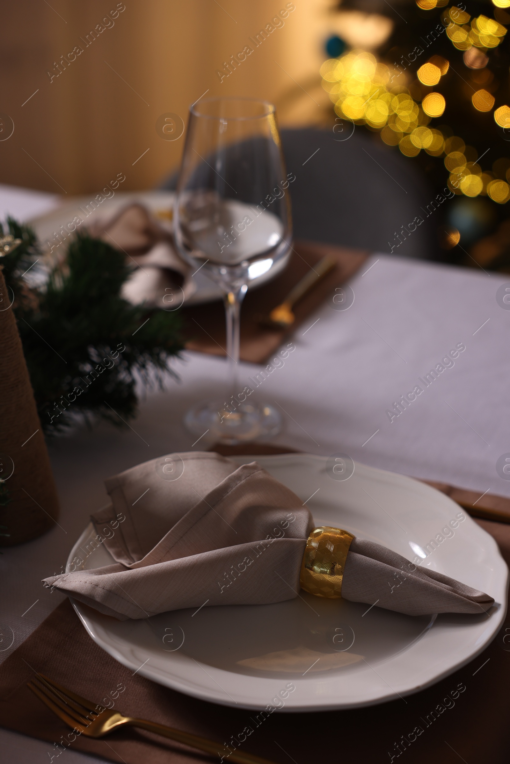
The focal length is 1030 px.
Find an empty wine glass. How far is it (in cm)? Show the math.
Location: (232, 235)
Edges: (232, 98), (236, 440)
Apparent size = √((236 - 232)² + (440 - 98)²) = 342 px
Real size ≈ 22.8 cm
Depth = focal length × real size / apparent size = 1030 × 22.8 / 342 = 68.7 cm
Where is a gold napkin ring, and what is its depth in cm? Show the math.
Location: (325, 561)
Edges: (317, 596), (332, 528)
Apparent size = √((332 - 317)² + (596 - 528)²) = 70 px
Real size ≈ 3.8 cm
Depth = focal length × real size / apparent size = 1030 × 3.8 / 70 = 55.9 cm
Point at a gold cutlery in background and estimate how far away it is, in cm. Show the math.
Location: (296, 295)
Edges: (269, 327), (331, 257)
Apparent size = √((331 - 269)² + (327 - 257)²) = 94 px
Real size ≈ 7.9 cm
Depth = focal length × real size / apparent size = 1030 × 7.9 / 94 = 86.6 cm
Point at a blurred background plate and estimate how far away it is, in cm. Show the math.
Location: (111, 209)
Edges: (33, 218), (271, 278)
Apparent size = √((271 - 33)² + (278 - 218)²) = 245 px
Real size ≈ 23.1 cm
Depth = focal length × real size / apparent size = 1030 × 23.1 / 245 = 97.1 cm
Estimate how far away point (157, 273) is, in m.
0.848
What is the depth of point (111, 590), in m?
0.542
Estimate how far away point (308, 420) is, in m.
0.739
